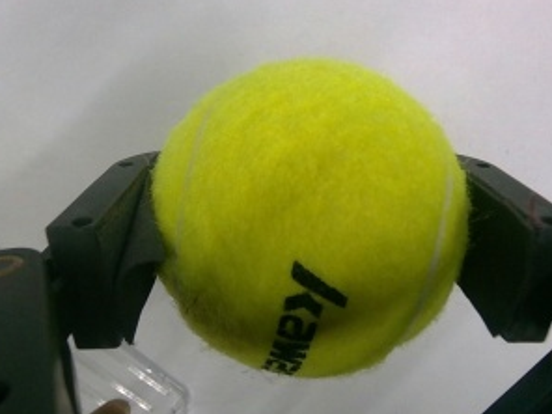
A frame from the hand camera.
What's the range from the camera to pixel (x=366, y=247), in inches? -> About 2.3 inches
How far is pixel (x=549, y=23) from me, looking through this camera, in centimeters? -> About 16.3 centimeters
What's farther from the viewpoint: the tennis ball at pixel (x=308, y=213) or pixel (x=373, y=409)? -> Pixel (x=373, y=409)
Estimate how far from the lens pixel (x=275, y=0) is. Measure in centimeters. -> About 14.6 centimeters
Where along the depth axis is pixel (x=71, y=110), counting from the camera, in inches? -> About 5.7 inches
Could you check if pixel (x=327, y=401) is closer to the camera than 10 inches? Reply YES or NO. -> YES
